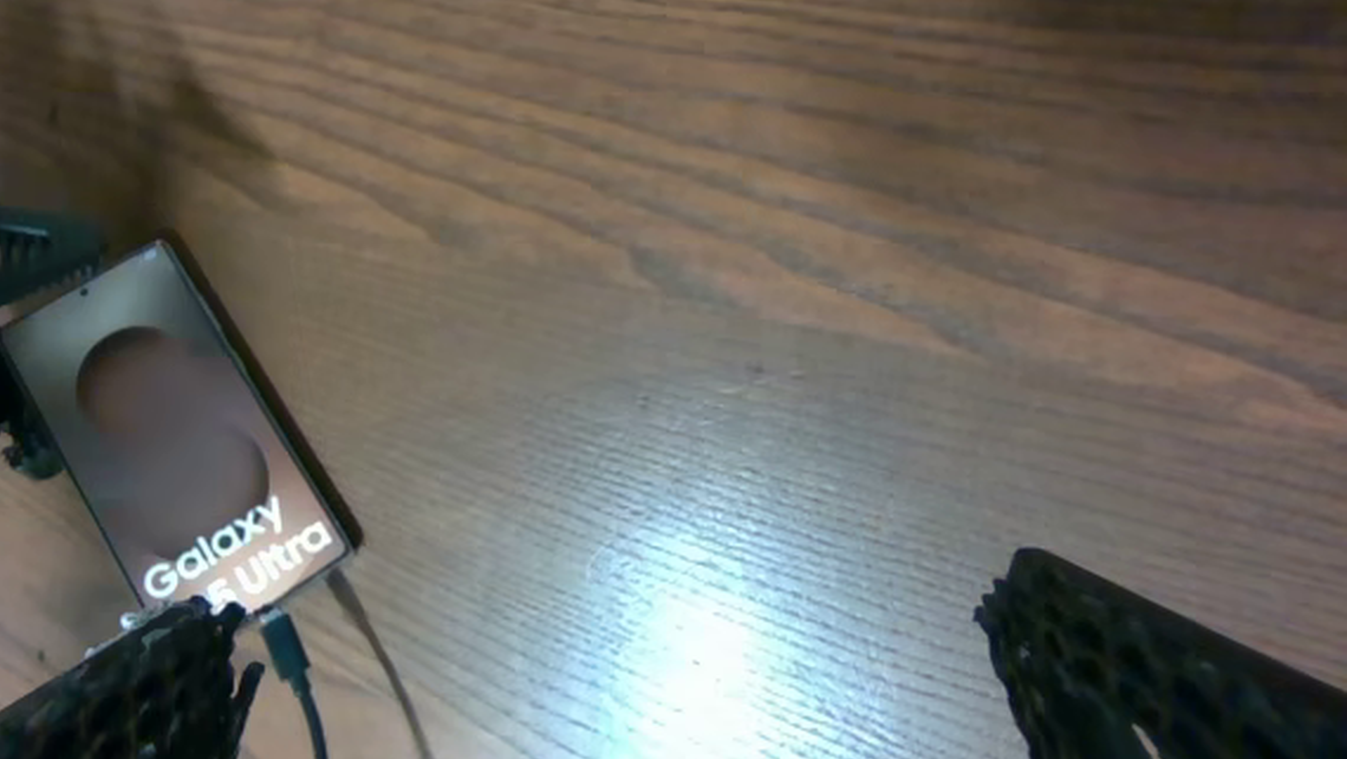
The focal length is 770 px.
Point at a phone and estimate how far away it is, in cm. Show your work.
Location: (220, 511)
Edge pixels: (87, 285), (272, 604)
Size in pixels = √((272 - 87)² + (604 - 285)²) = 369 px
Real size ≈ 15.9 cm
Depth = focal length × real size / size in pixels = 770 × 15.9 / 369 = 33.2 cm
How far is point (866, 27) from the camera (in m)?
0.22
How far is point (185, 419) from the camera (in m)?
0.32
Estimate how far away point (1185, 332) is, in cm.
19.5
